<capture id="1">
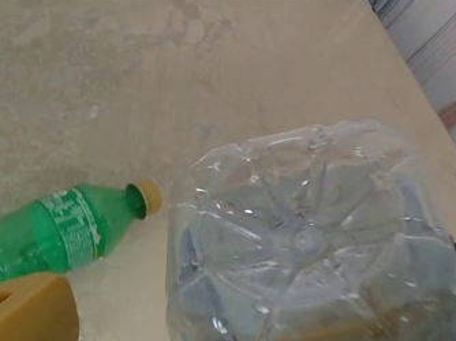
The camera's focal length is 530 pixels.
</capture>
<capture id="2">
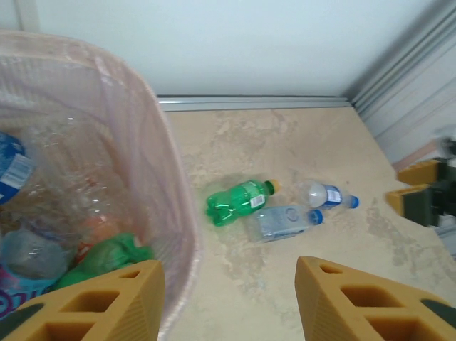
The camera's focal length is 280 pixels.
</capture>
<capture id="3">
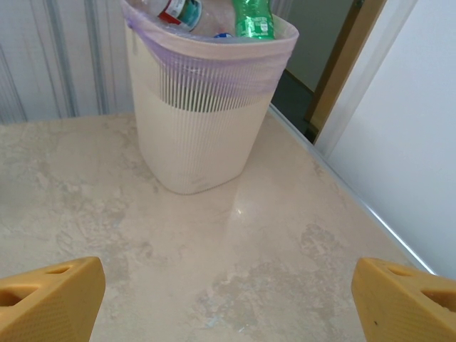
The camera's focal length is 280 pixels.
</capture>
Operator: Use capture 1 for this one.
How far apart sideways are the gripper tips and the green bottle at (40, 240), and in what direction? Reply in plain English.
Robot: 18.9 cm left to line up with the green bottle at (40, 240).
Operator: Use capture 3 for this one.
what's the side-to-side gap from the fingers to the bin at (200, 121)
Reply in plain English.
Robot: Around 4.3 cm left.
